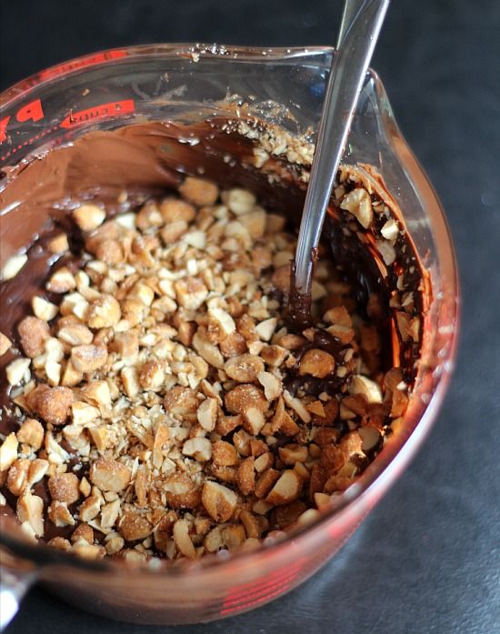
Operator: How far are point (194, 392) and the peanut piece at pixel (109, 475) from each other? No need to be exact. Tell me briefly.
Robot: The Euclidean distance from point (194, 392) to the peanut piece at pixel (109, 475) measures 4 centimetres.
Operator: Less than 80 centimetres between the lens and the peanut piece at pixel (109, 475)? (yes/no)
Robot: yes
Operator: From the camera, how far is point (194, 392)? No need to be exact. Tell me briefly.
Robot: The estimated depth of point (194, 392) from the camera is 35 centimetres.
